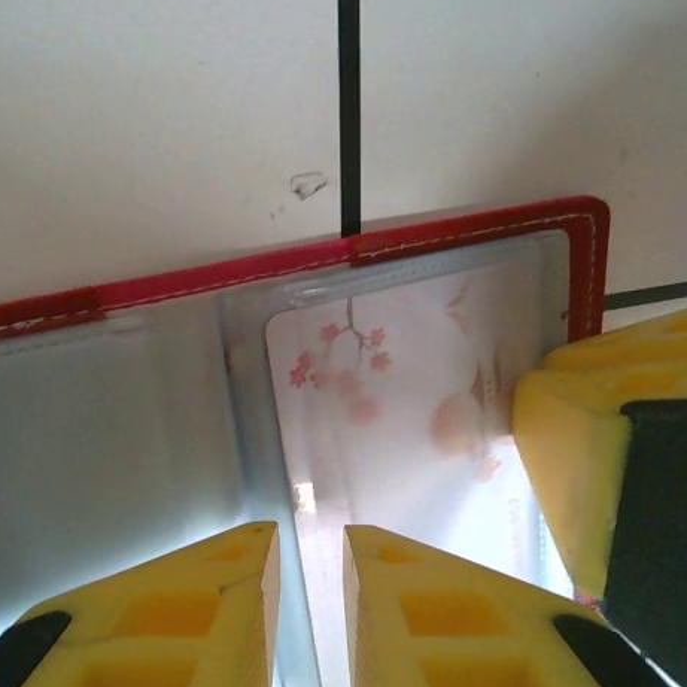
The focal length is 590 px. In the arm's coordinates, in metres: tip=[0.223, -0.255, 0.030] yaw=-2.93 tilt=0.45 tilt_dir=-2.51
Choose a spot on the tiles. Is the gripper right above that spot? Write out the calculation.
Tiles: pixel (128, 111)
Where the gripper would land: (280, 508)
Gap right in the image ≈ -0.020 m
Gap up in the image ≈ 0.067 m
Image right, in the arm's axes = (cos(yaw), sin(yaw)) = (cos(-2.93), sin(-2.93)) = (-0.978, -0.210)
Image up, in the arm's axes = (-sin(yaw), cos(yaw)) = (0.210, -0.978)
Move = gap right · image right + gap up · image up = -0.020 · (-0.978, -0.210) + 0.067 · (0.210, -0.978) = (0.034, -0.061) m
New position = tip + move = (0.223, -0.255) + (0.034, -0.061) = (0.257, -0.316) m
Distance to move = √(0.034² + (-0.061)²) = 0.070 m
Lined up (within 0.02 m)? 0.070 ≥ 0.02, so no
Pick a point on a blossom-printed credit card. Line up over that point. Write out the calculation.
Blossom-printed credit card: pixel (395, 386)
Where the gripper would land: (280, 508)
Gap right in the image ≈ 0.022 m
Gap up in the image ≈ 0.021 m
Image right, in the arm's axes = (cos(yaw), sin(yaw)) = (cos(-2.93), sin(-2.93)) = (-0.978, -0.210)
Image up, in the arm's axes = (-sin(yaw), cos(yaw)) = (0.210, -0.978)
Move = gap right · image right + gap up · image up = 0.022 · (-0.978, -0.210) + 0.021 · (0.210, -0.978) = (-0.017, -0.025) m
New position = tip + move = (0.223, -0.255) + (-0.017, -0.025) = (0.206, -0.280) m
Distance to move = √((-0.017)² + (-0.025)²) = 0.030 m
Already lined up (within 0.02 m)? 0.030 ≥ 0.02, so no
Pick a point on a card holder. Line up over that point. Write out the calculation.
Card holder: pixel (470, 227)
Where the gripper would land: (280, 508)
Gap right in the image ≈ 0.040 m
Gap up in the image ≈ 0.048 m
Image right, in the arm's axes = (cos(yaw), sin(yaw)) = (cos(-2.93), sin(-2.93)) = (-0.978, -0.210)
Image up, in the arm's axes = (-sin(yaw), cos(yaw)) = (0.210, -0.978)
Move = gap right · image right + gap up · image up = 0.040 · (-0.978, -0.210) + 0.048 · (0.210, -0.978) = (-0.029, -0.055) m
New position = tip + move = (0.223, -0.255) + (-0.029, -0.055) = (0.194, -0.310) m
Distance to move = √((-0.029)² + (-0.055)²) = 0.062 m
Already lined up (within 0.02 m)? 0.062 ≥ 0.02, so no
